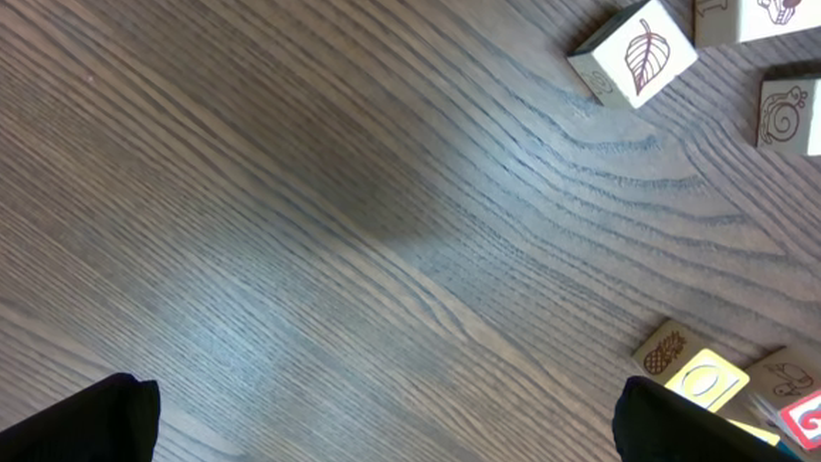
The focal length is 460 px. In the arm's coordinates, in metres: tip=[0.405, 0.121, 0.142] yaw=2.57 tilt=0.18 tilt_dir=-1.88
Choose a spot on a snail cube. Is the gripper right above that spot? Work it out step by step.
Snail cube: pixel (790, 104)
Spot straight below the gripper: (381, 227)
Error right in the picture ≈ 0.169 m
Error up in the picture ≈ 0.063 m
Picture right, in the arm's axes = (cos(yaw), sin(yaw)) = (cos(2.57), sin(2.57)) = (-0.841, 0.541)
Picture up, in the arm's axes = (-sin(yaw), cos(yaw)) = (-0.541, -0.841)
Move = error right * picture right + error up * picture up = 0.169 * (-0.841, 0.541) + 0.063 * (-0.541, -0.841) = (-0.176, 0.038) m
Goal = tip + move = (0.405, 0.121) + (-0.176, 0.038) = (0.229, 0.159) m
Length of the move = sqrt((-0.176)^2 + 0.038^2) = 0.180 m
Lined up (within 0.02 m)? 0.180 >= 0.02, so no
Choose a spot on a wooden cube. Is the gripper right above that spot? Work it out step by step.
Wooden cube: pixel (637, 53)
Spot straight below the gripper: (381, 227)
Error right in the picture ≈ 0.098 m
Error up in the picture ≈ 0.081 m
Picture right, in the arm's axes = (cos(yaw), sin(yaw)) = (cos(2.57), sin(2.57)) = (-0.841, 0.541)
Picture up, in the arm's axes = (-sin(yaw), cos(yaw)) = (-0.541, -0.841)
Move = error right * picture right + error up * picture up = 0.098 * (-0.841, 0.541) + 0.081 * (-0.541, -0.841) = (-0.126, -0.015) m
Goal = tip + move = (0.405, 0.121) + (-0.126, -0.015) = (0.279, 0.106) m
Length of the move = sqrt((-0.126)^2 + (-0.015)^2) = 0.127 m
Lined up (within 0.02 m)? 0.127 >= 0.02, so no
